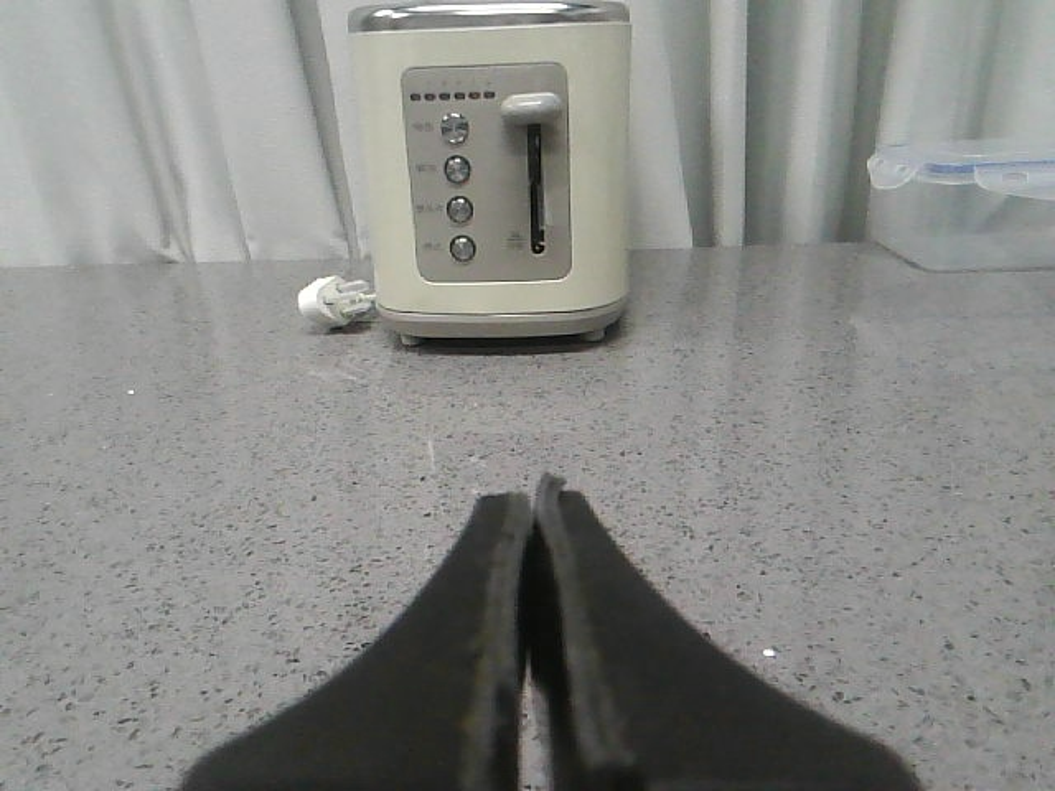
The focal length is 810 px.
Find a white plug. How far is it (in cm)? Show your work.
Location: (332, 300)
Opposite edges: (337, 276), (337, 327)
Apparent span = 327 − 276 = 51 px
Real span ≈ 3.2 cm
Depth = focal length × real span ÷ apparent span = 810 × 3.2 ÷ 51 = 50.8 cm
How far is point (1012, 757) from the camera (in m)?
0.19
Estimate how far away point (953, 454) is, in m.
0.33
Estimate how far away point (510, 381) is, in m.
0.42
